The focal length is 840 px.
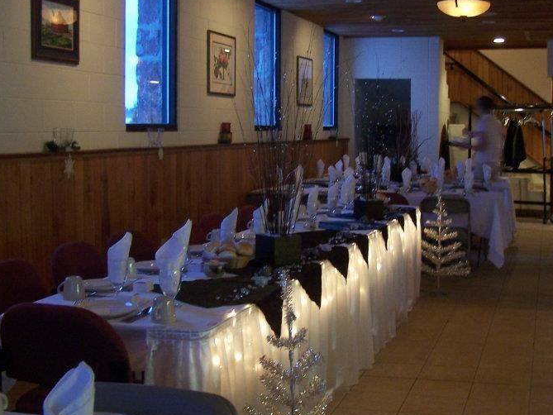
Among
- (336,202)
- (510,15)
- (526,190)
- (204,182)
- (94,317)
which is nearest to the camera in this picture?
(94,317)

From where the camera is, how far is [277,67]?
1023 centimetres

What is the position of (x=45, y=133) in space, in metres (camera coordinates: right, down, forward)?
(-1.54, -0.49, 5.71)

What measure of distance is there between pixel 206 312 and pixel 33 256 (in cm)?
250

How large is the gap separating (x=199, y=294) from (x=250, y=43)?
6.18m

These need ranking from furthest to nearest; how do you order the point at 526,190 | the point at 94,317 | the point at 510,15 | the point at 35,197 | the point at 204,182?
the point at 526,190 → the point at 510,15 → the point at 204,182 → the point at 35,197 → the point at 94,317

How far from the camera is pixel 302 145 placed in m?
9.21

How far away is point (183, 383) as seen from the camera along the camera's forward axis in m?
2.95

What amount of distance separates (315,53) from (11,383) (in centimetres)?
860

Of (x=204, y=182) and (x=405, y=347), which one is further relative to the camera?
(x=204, y=182)

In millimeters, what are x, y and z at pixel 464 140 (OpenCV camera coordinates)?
(2466, -885, 10970)

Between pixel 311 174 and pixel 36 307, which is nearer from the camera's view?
pixel 36 307

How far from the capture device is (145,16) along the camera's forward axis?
7.25 m

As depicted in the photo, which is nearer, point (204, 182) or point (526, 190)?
point (204, 182)

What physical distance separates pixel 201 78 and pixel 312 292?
450 centimetres

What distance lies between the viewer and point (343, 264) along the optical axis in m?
4.50

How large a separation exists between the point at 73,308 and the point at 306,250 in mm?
1843

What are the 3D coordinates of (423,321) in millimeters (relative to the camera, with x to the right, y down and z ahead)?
(1092, 850, 6230)

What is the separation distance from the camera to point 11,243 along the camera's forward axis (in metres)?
5.11

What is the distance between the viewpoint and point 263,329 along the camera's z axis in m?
3.42

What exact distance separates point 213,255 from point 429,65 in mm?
9545

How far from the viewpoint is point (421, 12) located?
34.0 ft

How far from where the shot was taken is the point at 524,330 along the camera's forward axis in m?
5.98
